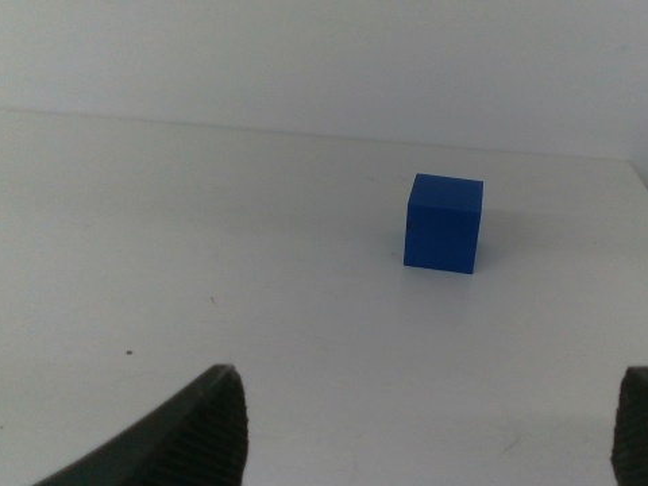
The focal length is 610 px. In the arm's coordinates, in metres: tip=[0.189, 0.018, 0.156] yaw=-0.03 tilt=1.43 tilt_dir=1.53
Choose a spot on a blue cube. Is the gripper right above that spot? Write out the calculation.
Blue cube: at (444, 222)
Spot straight below the gripper: below the picture
Offset right in the picture ≈ 0.028 m
Offset up in the picture ≈ 0.288 m
Picture right, in the arm's axes = (cos(yaw), sin(yaw)) = (cos(-0.03), sin(-0.03)) = (1.000, -0.030)
Picture up, in the arm's axes = (-sin(yaw), cos(yaw)) = (0.030, 1.000)
Move = offset right · picture right + offset up · picture up = 0.028 · (1.000, -0.030) + 0.288 · (0.030, 1.000) = (0.037, 0.287) m
Goal = tip + move = (0.189, 0.018) + (0.037, 0.287) = (0.226, 0.305) m
Length of the move = √(0.037² + 0.287²) = 0.289 m
Lined up (within 0.02 m)? 0.289 ≥ 0.02, so no
